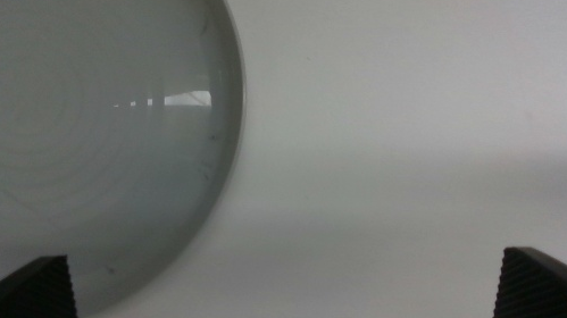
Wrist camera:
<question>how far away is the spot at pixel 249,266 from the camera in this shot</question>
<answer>22.5 cm</answer>
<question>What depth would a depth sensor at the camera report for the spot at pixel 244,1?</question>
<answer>22.5 cm</answer>
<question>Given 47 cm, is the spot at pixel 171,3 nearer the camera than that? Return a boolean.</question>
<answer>true</answer>
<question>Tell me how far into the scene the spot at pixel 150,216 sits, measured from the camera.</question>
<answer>22.1 cm</answer>
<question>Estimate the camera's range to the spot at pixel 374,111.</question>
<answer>22.8 cm</answer>
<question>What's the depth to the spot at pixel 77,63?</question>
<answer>22.0 cm</answer>
